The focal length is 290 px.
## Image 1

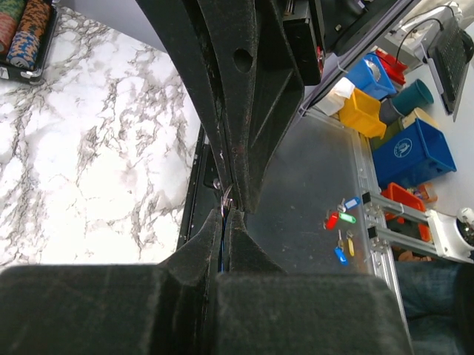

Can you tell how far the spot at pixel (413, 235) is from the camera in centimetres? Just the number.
92.1

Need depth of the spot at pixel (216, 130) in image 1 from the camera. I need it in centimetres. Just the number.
13.8

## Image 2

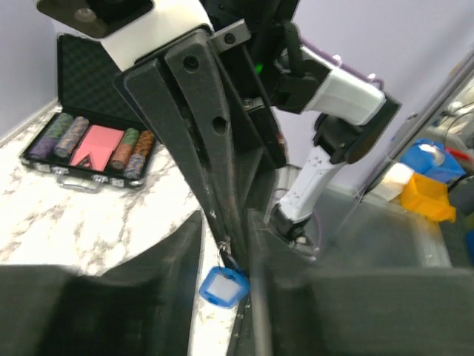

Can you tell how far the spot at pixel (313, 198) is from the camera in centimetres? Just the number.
60.3

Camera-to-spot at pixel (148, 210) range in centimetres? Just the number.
74.1

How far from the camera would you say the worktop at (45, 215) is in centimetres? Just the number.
66.2

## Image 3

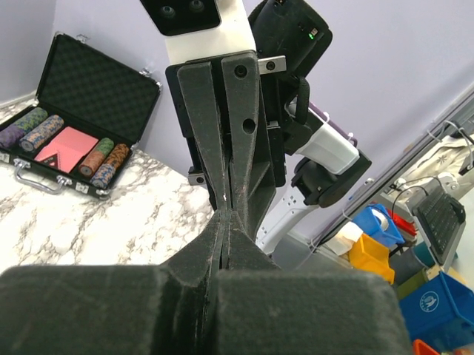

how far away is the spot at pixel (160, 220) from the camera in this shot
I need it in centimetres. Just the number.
78.8

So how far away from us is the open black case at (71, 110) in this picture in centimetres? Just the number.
83.6

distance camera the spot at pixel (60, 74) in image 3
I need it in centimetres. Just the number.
79.9

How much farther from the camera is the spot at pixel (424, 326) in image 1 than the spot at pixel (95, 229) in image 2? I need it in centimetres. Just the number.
15.0

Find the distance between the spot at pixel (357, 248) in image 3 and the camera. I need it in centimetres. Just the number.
105.7

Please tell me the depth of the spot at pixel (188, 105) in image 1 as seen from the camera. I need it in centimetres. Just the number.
71.5

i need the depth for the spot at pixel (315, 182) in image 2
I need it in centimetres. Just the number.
56.4

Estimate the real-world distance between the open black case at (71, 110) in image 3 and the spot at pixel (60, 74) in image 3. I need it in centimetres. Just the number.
10.2

